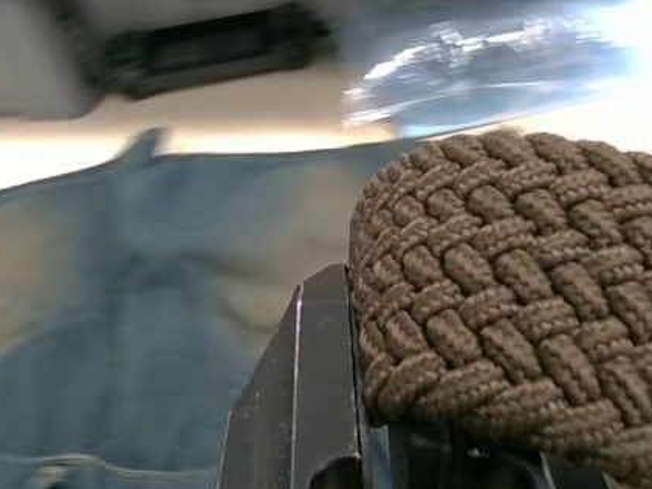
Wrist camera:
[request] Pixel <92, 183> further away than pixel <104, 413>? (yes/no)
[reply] Yes.
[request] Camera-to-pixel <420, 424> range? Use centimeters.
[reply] The image puts pixel <420, 424> at a depth of 6.2cm.
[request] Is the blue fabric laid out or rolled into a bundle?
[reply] The blue fabric is laid out.
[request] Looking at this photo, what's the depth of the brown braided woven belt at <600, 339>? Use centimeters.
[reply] From where the picture was taken, the brown braided woven belt at <600, 339> is about 5.8cm away.
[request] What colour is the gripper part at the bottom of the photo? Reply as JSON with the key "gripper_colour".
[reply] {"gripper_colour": "black"}
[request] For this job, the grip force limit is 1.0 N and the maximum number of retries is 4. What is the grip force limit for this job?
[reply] 1.0 N
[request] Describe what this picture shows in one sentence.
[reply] A brown woven item made of braided cord is seen close up beside a black gripper part, with blurry blue denim and shiny clear plastic on a pale surface behind.
